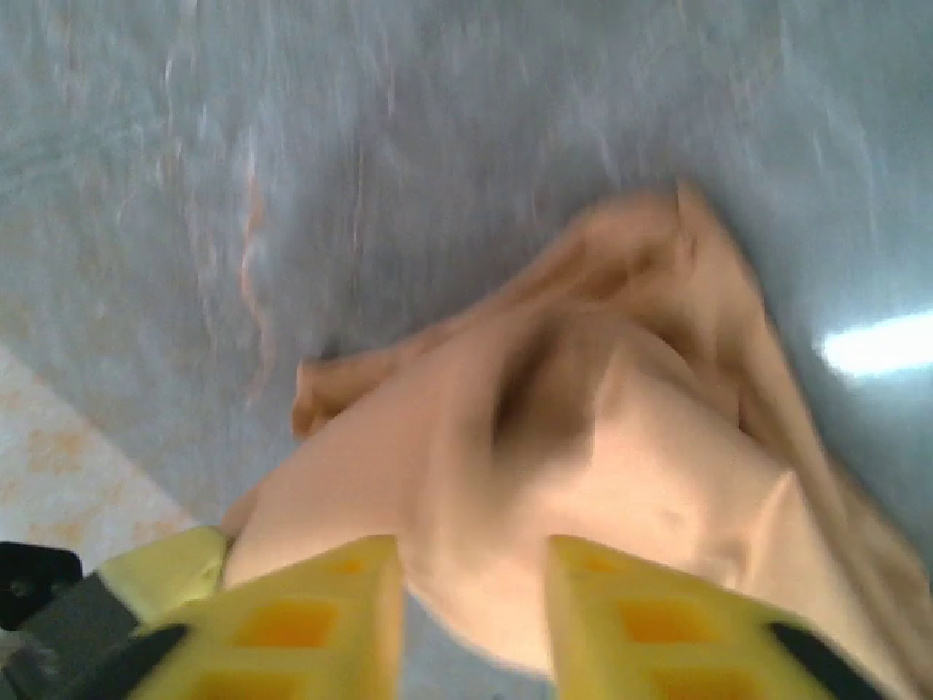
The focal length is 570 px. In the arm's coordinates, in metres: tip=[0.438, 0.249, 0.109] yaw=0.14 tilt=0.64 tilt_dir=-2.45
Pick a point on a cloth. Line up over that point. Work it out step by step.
Cloth: pixel (614, 401)
Where the gripper would land: (633, 313)
Error right in the picture ≈ 0.004 m
Error up in the picture ≈ -0.014 m
Picture right, in the arm's axes = (cos(yaw), sin(yaw)) = (cos(0.14), sin(0.14)) = (0.990, 0.140)
Picture up, in the arm's axes = (-sin(yaw), cos(yaw)) = (-0.140, 0.990)
Move = error right × picture right + error up × picture up = 0.004 × (0.990, 0.140) + (-0.014) × (-0.140, 0.990) = (0.006, -0.013) m
Target = tip + move = (0.438, 0.249) + (0.006, -0.013) = (0.444, 0.236) m
Length of the move = √(0.006² + (-0.013)²) = 0.014 m
Lined up before moving (within 0.02 m)? 0.014 < 0.02, so yes
